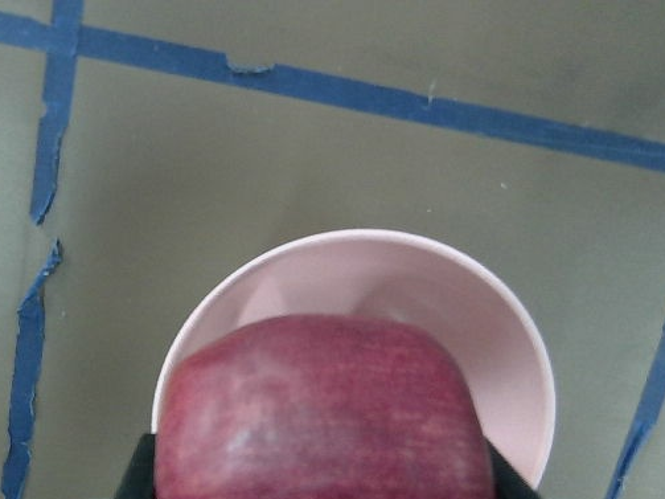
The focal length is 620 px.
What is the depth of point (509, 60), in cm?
21.4
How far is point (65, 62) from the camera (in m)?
0.21
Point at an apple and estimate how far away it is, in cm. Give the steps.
Location: (324, 477)
Endpoints: (155, 475), (491, 475)
Span in the image = 491 - 155 = 336 px
Physical span ≈ 7.1 cm
Depth = focal length * physical span / span in the image = 620 * 7.1 / 336 = 13.1 cm
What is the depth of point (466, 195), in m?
0.22
